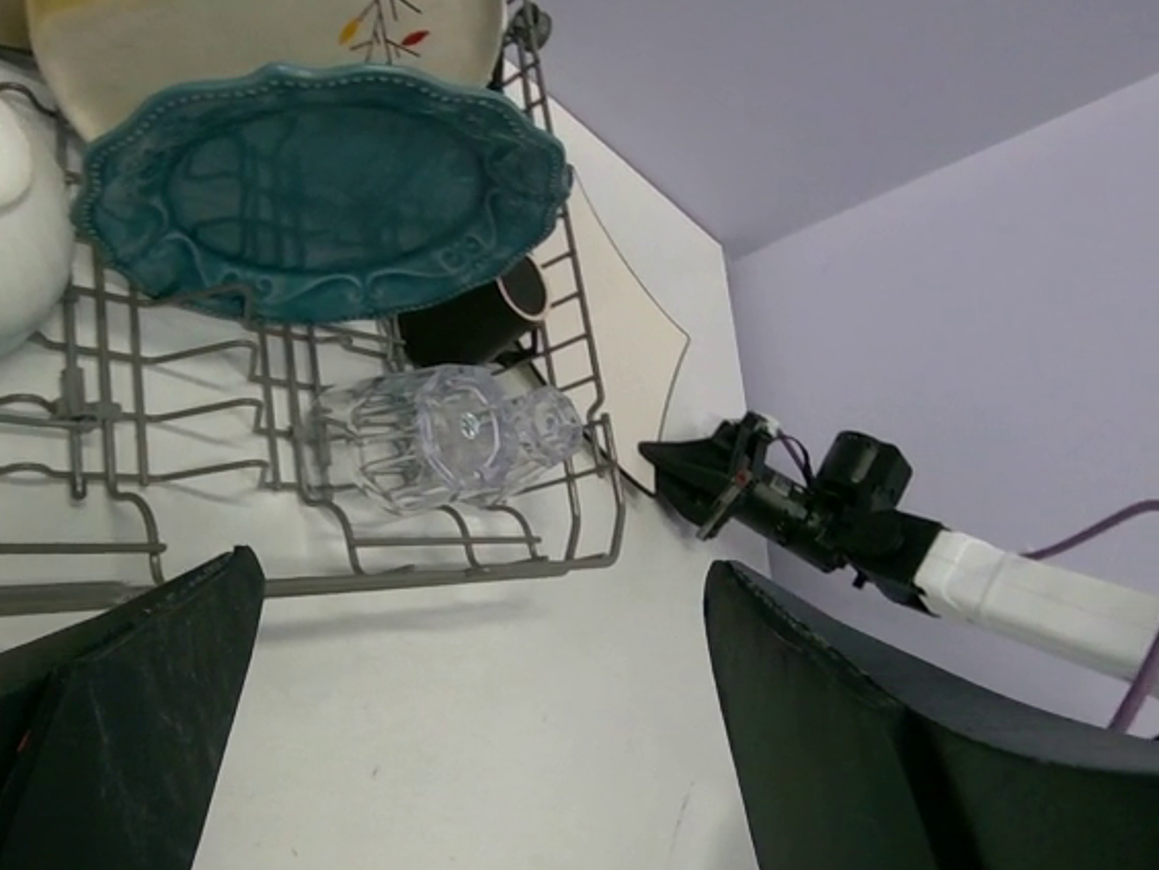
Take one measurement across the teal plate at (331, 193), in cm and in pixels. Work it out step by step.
True size ≈ 19.6 cm
Opposite edges: (81, 194), (567, 194)
Apparent size = 567 - 81 = 486 px
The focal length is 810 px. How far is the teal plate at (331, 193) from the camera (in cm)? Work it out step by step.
Distance = focal length * true size / apparent size = 810 * 19.6 / 486 = 32.7 cm
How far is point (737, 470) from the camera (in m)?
0.675
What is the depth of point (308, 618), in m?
0.419
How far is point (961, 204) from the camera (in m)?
0.865
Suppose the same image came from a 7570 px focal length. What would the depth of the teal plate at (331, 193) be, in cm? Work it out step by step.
Distance = focal length * true size / apparent size = 7570 * 19.6 / 486 = 305.3 cm
